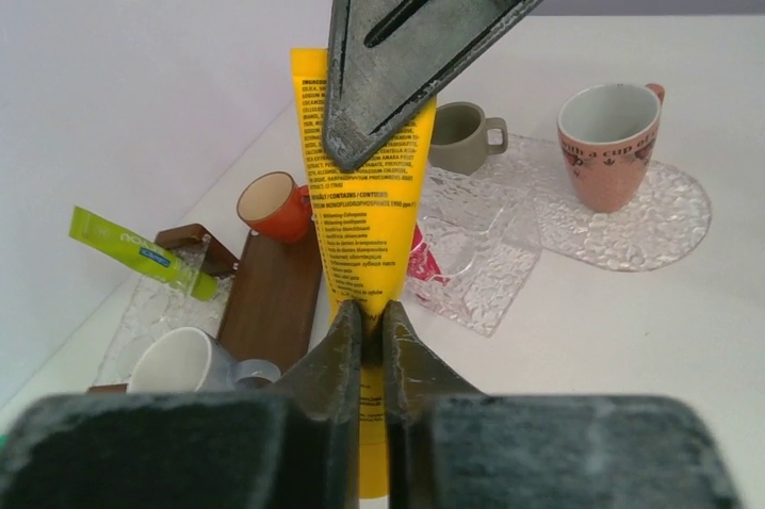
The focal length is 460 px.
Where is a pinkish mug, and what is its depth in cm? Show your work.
Position in the image: (611, 114)
Edge pixels: (611, 84), (611, 211)
Span in pixels = 211 - 84 = 127 px
Real span ≈ 10.0 cm
Distance from the camera = focal length · real span / span in pixels = 460 · 10.0 / 127 = 36.2 cm
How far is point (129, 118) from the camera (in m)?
0.54
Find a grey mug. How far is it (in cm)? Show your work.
Position in the image: (462, 148)
Edge pixels: (463, 174), (476, 105)
Span in pixels = √((476 - 463)² + (174 - 105)²) = 70 px
Real span ≈ 6.8 cm
Distance from the camera = focal length · real span / span in pixels = 460 · 6.8 / 70 = 44.7 cm
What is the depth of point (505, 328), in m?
0.36
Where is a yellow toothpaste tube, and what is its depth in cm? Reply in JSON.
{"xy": [362, 199], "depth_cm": 13.9}
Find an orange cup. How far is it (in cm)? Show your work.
Position in the image: (272, 204)
Edge pixels: (263, 234), (291, 178)
Span in pixels = √((291 - 263)² + (234 - 178)²) = 63 px
Real span ≈ 6.2 cm
Distance from the camera = focal length · real span / span in pixels = 460 · 6.2 / 63 = 45.3 cm
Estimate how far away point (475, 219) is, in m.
0.44
